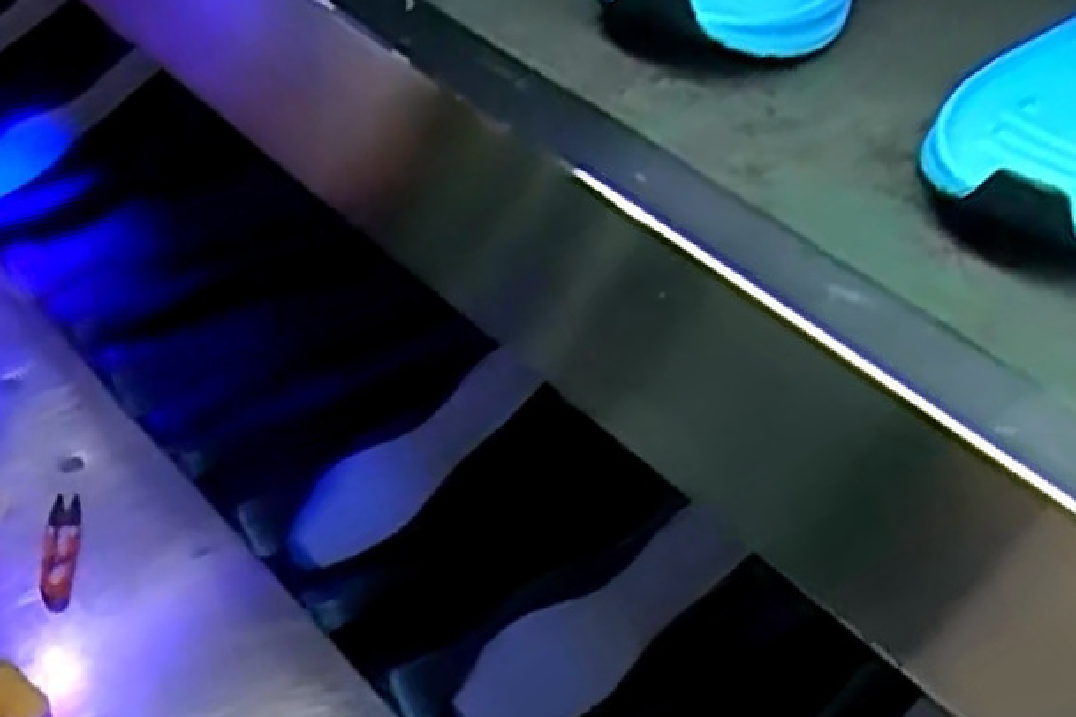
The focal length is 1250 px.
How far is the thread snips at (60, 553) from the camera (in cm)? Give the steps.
Endpoints: (72, 494), (52, 612)
Actual size ≈ 8.4 cm
Size in pixels = √((72 - 52)² + (612 - 494)²) = 120 px
Depth = focal length × actual size / size in pixels = 1250 × 8.4 / 120 = 87.5 cm
